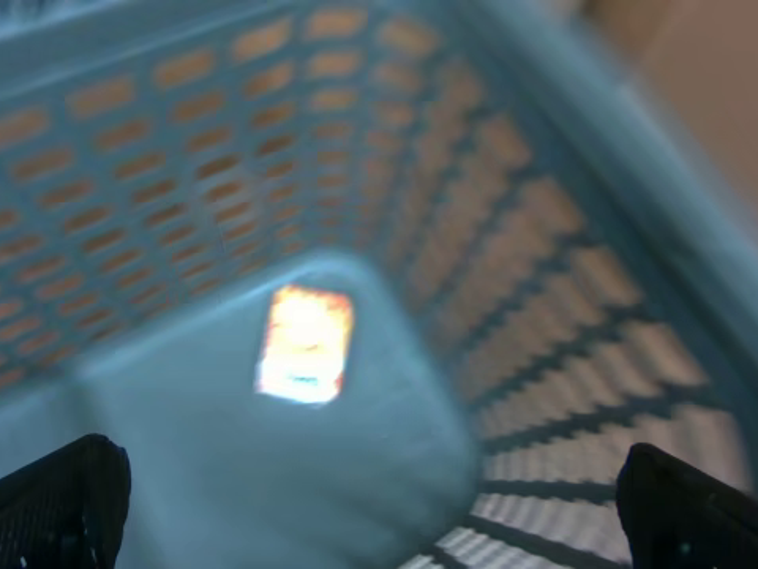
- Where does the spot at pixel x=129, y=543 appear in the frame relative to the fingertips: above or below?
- Below.
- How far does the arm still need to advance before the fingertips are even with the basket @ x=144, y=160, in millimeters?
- 182 mm.
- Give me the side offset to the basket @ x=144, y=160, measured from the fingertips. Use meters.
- 0.111 m left.
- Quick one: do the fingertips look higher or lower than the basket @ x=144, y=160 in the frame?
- Lower.
